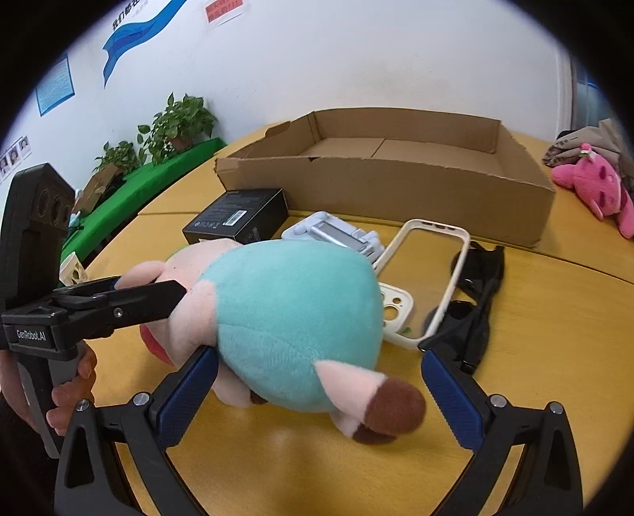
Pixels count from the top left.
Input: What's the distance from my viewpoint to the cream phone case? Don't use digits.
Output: Twenty-one centimetres
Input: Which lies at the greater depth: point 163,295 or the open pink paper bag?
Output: Can't see any open pink paper bag
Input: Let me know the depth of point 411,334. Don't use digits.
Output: Seventeen centimetres
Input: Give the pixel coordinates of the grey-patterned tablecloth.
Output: Not in this picture
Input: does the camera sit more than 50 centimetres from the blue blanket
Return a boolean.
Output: No blue blanket visible
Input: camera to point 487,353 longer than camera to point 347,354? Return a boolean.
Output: True
